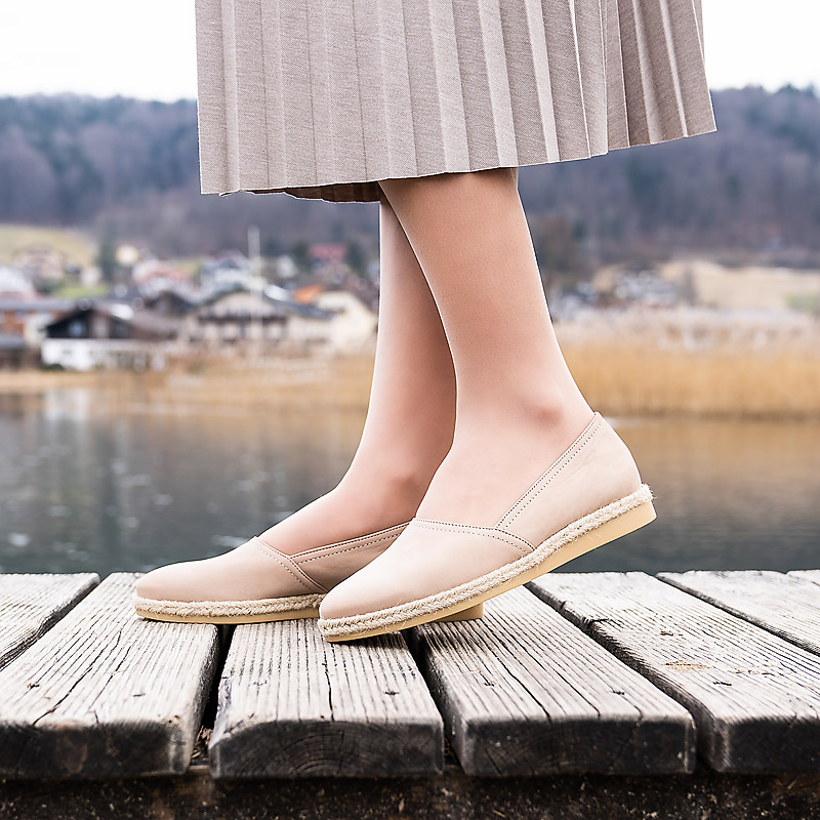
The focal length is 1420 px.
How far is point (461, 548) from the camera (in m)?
0.947
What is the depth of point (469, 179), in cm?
94.0
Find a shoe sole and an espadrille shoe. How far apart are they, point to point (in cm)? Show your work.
Shoe sole: at (257, 611), depth ≈ 102.5 cm
Espadrille shoe: at (259, 583), depth ≈ 102.9 cm
Difference across the image ≈ 2.0 cm
Depth difference = 102.9 − 102.5 = 0.4 cm
Total distance = √(difference across the image² + depth difference²) = √(2.0² + 0.4²) = 2.0 cm
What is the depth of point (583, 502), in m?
0.972
